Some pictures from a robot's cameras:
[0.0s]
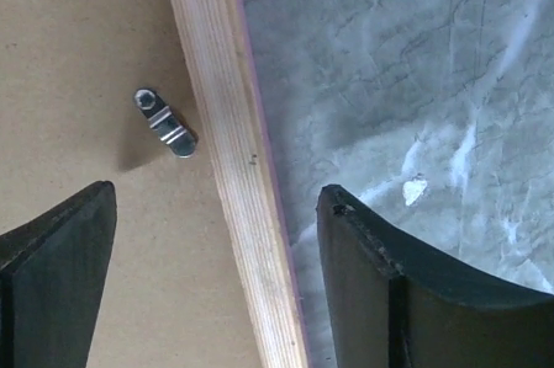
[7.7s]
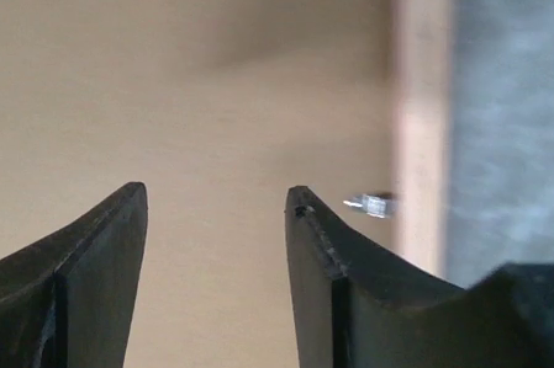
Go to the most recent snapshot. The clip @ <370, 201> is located 9 centimetres from the end effector's fingertips.
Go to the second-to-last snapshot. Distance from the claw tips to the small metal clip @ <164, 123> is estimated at 3 centimetres.
